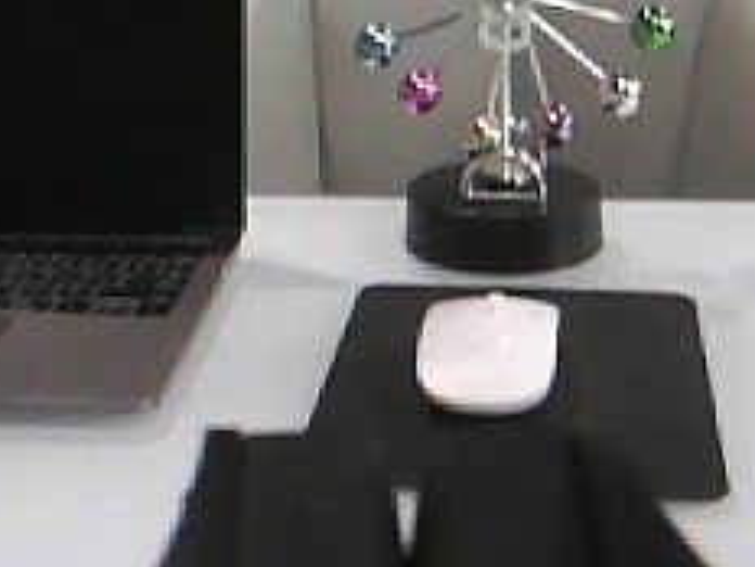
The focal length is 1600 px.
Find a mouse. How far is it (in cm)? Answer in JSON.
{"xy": [489, 347], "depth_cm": 66.3}
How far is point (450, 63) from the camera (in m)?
1.120
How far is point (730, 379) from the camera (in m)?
0.686
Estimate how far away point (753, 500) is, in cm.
58.4
